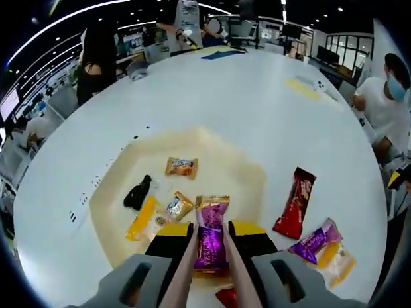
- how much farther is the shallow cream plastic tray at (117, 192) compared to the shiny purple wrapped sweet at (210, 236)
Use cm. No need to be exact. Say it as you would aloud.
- Six centimetres
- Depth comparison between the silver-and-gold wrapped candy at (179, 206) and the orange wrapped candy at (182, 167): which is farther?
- The orange wrapped candy
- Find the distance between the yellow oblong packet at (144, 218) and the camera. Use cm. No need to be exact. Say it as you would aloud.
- Fourteen centimetres
